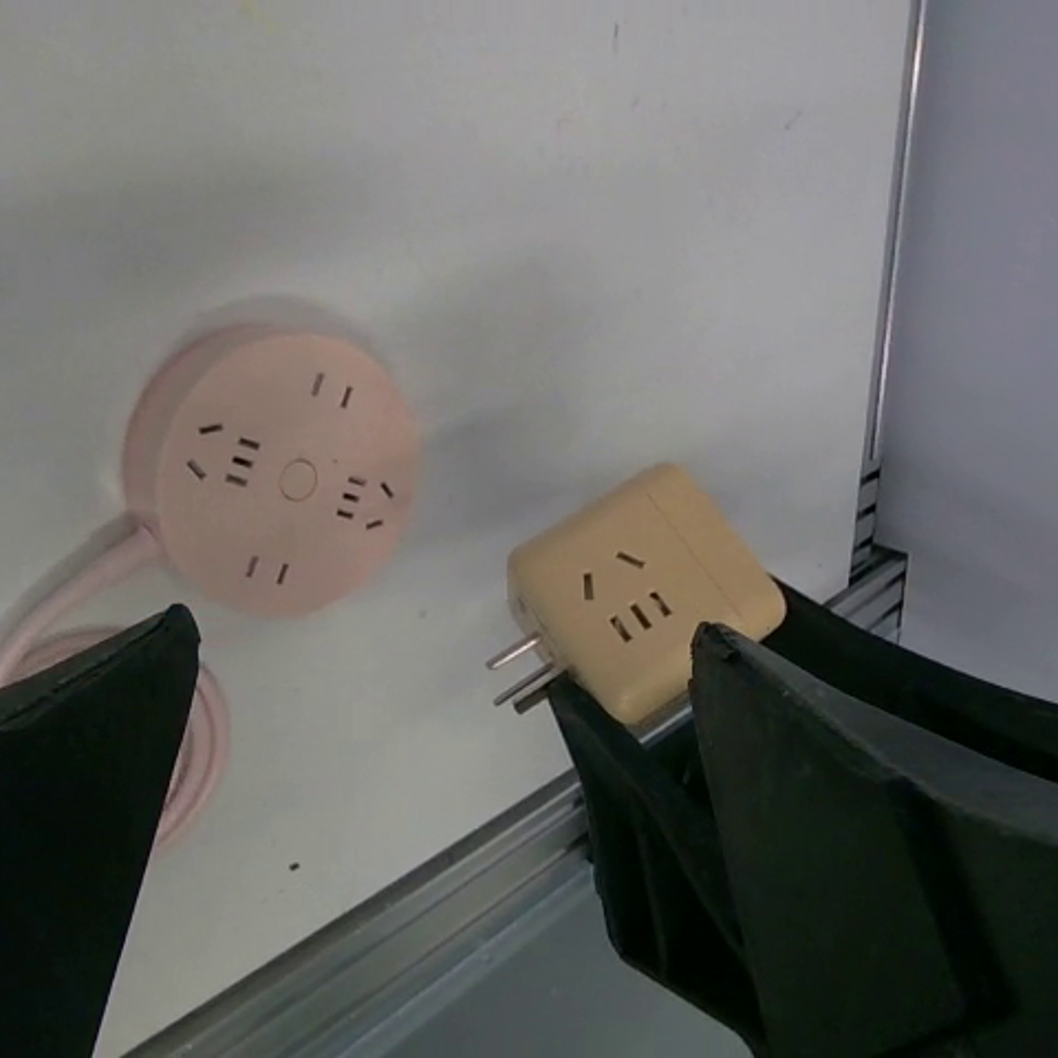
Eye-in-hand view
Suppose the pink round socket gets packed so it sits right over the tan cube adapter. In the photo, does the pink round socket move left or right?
right
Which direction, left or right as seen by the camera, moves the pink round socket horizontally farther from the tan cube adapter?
left
